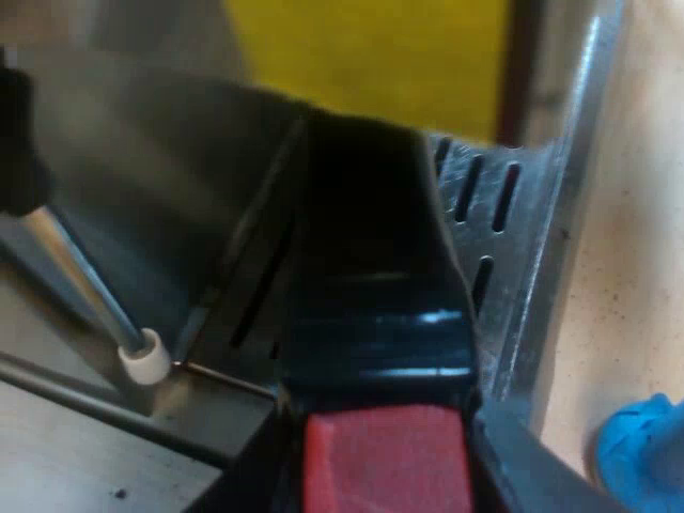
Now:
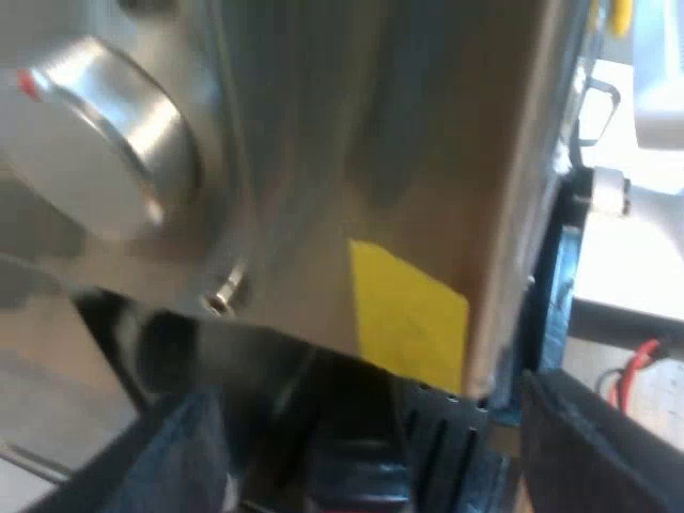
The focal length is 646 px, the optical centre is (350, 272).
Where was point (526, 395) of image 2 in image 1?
on the gripper
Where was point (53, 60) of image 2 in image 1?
out of view
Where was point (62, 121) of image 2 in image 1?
out of view
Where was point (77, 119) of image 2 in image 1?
out of view
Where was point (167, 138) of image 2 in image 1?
out of view
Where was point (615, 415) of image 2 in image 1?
on the gripper
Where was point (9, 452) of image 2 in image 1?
out of view
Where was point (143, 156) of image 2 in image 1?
out of view
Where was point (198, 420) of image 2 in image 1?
on the gripper
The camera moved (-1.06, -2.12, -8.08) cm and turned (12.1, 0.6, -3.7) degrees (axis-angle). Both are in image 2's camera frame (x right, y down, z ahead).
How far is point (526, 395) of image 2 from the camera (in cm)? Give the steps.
Same point in image 1: it moves with the camera, so can't triangulate
Depth by eye ~ 11.5 cm
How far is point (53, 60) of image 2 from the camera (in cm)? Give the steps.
Same point in image 1: out of view, so can't triangulate
Depth by eye ~ 11.2 cm
